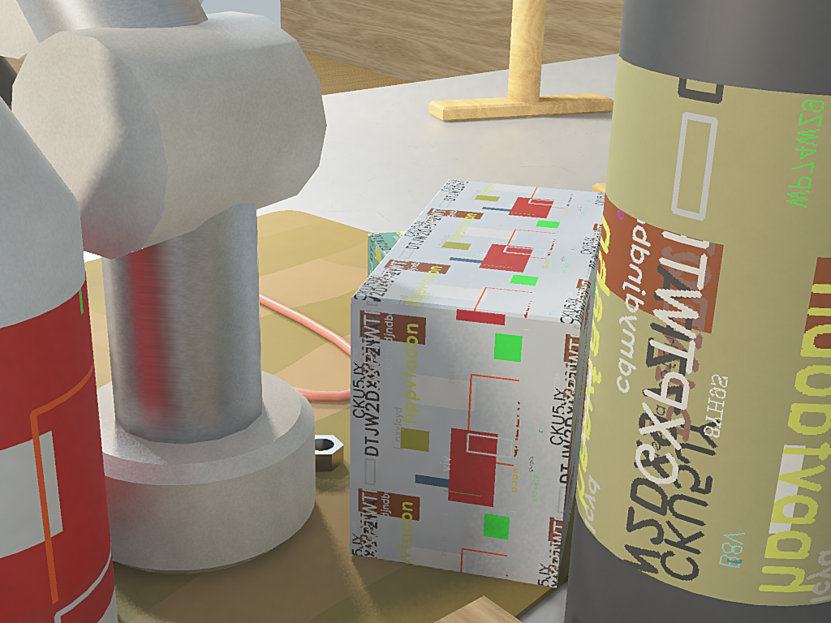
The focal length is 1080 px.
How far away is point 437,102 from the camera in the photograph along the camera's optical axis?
2.916 feet

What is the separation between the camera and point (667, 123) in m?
0.21

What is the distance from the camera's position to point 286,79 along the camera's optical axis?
0.929ft

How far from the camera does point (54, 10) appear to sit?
0.27 metres

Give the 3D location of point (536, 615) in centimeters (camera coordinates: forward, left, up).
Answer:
(29.1, -3.3, -8.2)

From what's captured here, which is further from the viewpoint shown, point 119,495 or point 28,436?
point 119,495

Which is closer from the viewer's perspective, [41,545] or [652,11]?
[652,11]

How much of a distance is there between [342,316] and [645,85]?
0.916ft

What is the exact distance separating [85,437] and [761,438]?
0.15 metres

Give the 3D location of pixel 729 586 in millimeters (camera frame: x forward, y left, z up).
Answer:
(233, -68, -59)

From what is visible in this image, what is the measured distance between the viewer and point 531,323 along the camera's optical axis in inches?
10.68

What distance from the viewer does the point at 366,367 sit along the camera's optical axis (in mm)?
287

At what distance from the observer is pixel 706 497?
228 millimetres

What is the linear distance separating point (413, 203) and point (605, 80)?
494 mm

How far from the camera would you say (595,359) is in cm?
24.9

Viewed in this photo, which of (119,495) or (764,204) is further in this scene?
(119,495)

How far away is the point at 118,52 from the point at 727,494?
0.17m

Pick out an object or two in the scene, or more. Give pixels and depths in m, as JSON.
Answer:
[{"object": "nut", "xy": [328, 453], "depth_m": 0.351}]
